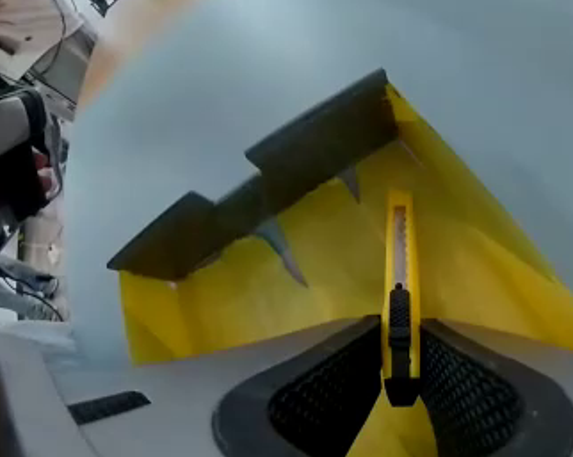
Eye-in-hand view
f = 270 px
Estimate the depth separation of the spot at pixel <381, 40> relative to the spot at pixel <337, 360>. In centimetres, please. 10.0 cm.
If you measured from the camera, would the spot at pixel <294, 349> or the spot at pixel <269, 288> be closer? The spot at pixel <294, 349>.
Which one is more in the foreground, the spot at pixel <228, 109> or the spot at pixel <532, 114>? The spot at pixel <532, 114>.
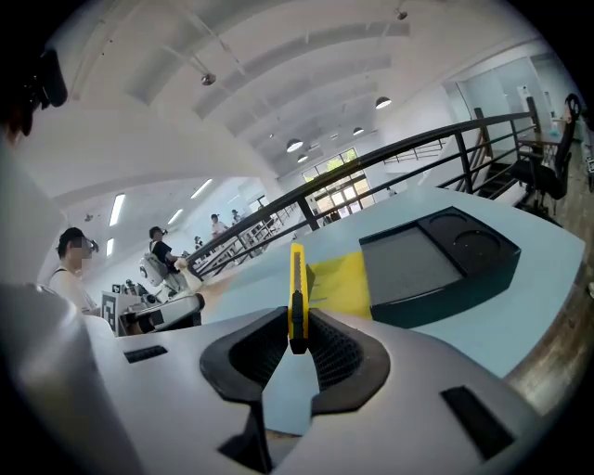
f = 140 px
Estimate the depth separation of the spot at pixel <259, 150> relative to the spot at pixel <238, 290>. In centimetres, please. 418.8 cm.
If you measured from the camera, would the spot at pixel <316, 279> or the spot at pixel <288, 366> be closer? The spot at pixel <288, 366>.
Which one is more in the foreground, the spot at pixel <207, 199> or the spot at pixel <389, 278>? The spot at pixel <389, 278>.
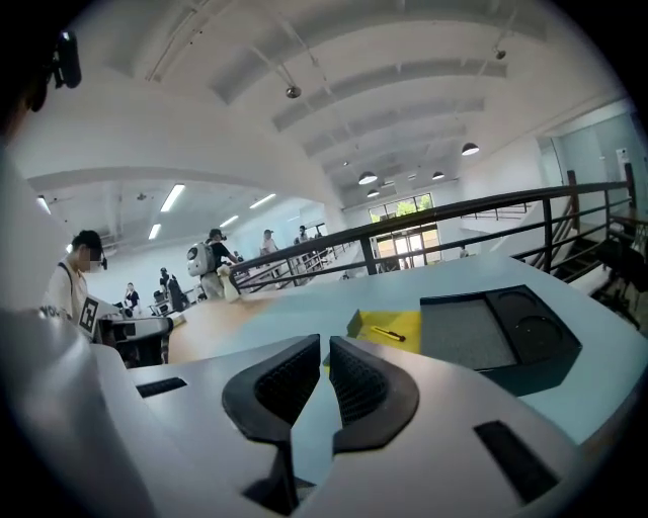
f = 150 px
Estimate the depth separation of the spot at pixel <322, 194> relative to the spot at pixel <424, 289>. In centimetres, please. 438.7 cm.
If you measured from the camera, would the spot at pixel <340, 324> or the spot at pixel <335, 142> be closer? The spot at pixel <340, 324>.
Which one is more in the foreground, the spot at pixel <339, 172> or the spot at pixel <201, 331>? The spot at pixel <201, 331>.
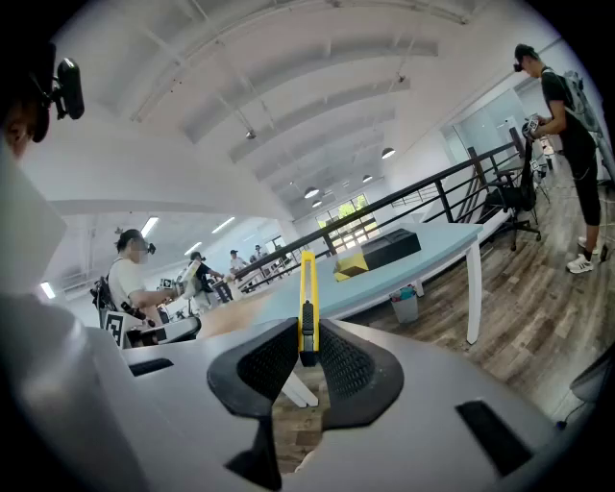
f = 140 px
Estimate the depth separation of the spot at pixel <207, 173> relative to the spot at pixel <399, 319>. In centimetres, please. 120.3 cm.
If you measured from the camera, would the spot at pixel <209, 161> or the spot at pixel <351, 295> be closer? The spot at pixel <351, 295>.
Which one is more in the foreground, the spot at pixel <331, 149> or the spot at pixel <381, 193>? The spot at pixel <331, 149>.
